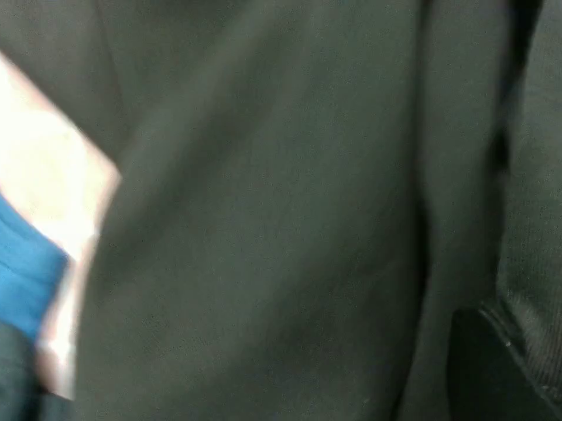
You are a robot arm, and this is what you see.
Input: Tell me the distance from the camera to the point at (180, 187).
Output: 18.6cm
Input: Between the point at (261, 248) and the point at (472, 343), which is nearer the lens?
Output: the point at (472, 343)
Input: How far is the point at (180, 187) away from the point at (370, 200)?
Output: 6.7cm
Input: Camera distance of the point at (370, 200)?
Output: 16.3cm
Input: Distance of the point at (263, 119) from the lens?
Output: 18.4cm
